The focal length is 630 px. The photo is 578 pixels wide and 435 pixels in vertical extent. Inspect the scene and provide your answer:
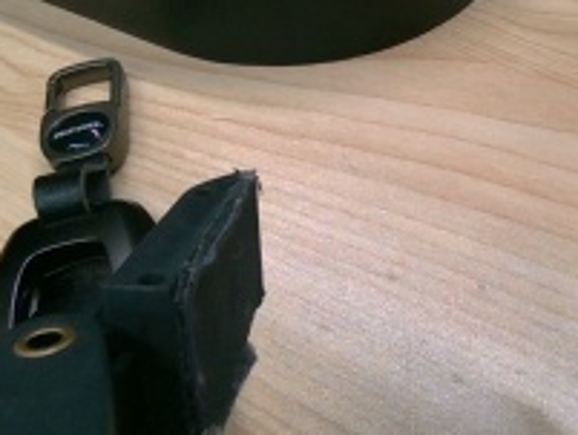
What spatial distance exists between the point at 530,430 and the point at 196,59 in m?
0.142

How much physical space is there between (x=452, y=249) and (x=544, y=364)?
0.111ft

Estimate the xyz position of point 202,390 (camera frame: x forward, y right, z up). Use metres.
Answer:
(0.076, -0.010, -0.020)

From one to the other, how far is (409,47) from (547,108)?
47 millimetres

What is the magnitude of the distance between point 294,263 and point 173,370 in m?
0.078

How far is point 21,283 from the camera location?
139 mm

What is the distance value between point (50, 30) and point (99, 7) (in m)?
0.020

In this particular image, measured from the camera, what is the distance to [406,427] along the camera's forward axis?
12.4cm

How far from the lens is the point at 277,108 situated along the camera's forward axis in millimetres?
181

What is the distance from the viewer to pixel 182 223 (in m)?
0.086

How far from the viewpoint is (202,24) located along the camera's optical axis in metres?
0.185

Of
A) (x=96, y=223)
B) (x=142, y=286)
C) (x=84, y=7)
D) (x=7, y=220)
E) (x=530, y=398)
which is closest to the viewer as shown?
(x=142, y=286)

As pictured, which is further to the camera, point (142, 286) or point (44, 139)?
point (44, 139)

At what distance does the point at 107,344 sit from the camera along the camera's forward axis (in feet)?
0.239

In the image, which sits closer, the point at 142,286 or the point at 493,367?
the point at 142,286

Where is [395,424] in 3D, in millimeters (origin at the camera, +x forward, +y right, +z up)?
(124, 22, -41)

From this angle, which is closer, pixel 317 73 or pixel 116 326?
pixel 116 326

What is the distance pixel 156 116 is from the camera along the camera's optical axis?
0.185 metres

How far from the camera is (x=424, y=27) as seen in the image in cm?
19.0

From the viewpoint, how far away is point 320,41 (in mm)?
184

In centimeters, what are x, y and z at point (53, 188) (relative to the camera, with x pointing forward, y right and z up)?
(15.0, -5.2, 0.7)

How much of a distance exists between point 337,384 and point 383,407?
1.1cm

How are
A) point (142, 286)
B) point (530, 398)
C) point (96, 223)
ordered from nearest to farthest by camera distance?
point (142, 286) → point (530, 398) → point (96, 223)
